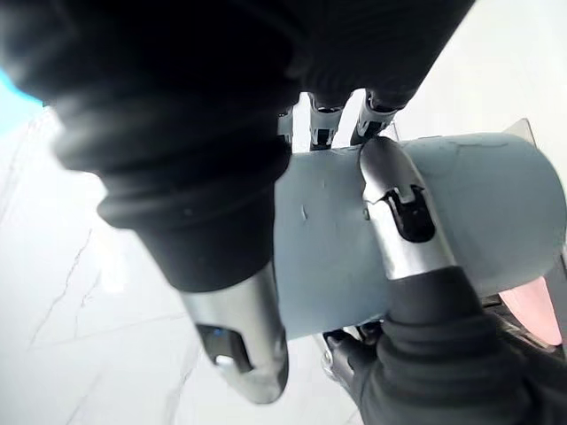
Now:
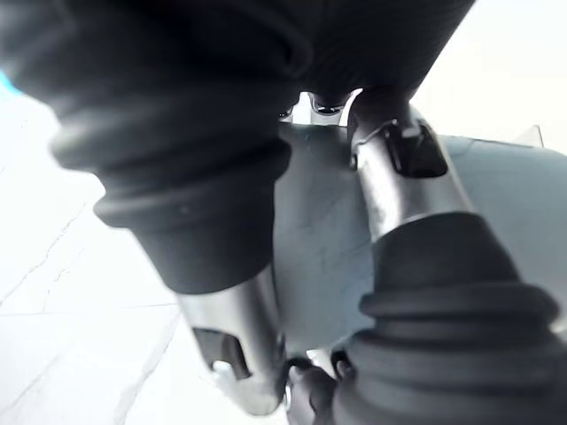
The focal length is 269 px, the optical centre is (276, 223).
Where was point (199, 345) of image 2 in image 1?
on the gripper
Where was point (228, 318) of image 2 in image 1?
moved
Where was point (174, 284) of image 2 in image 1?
on the gripper
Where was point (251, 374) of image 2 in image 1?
moved
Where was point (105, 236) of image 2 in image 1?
[118, 257]
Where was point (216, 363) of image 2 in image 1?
on the gripper
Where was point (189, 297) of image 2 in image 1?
on the gripper
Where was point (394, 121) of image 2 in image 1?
moved
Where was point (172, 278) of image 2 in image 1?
on the gripper
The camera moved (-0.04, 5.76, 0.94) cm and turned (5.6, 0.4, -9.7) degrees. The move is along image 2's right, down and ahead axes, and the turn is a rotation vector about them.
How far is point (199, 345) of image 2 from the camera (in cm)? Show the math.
In image 1: it moves with the camera, so can't triangulate
Depth ≈ 7.1 cm
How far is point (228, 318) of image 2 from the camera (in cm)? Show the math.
In image 1: it moved, so can't triangulate
Depth ≈ 6.5 cm
